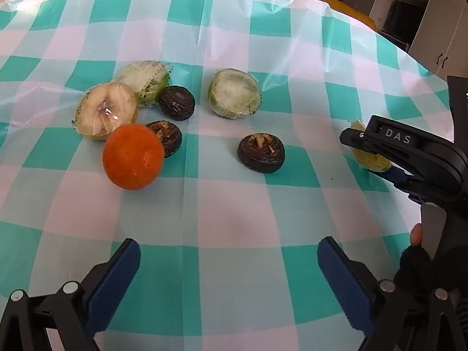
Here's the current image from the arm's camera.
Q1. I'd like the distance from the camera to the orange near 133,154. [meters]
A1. 0.130 m

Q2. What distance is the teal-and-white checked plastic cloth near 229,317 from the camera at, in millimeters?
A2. 111 mm

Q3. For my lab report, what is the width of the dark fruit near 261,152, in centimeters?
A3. 4.1 cm

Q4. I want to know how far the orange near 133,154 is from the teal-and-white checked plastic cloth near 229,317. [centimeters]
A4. 11.4 cm

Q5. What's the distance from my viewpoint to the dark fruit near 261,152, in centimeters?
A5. 18.5 cm

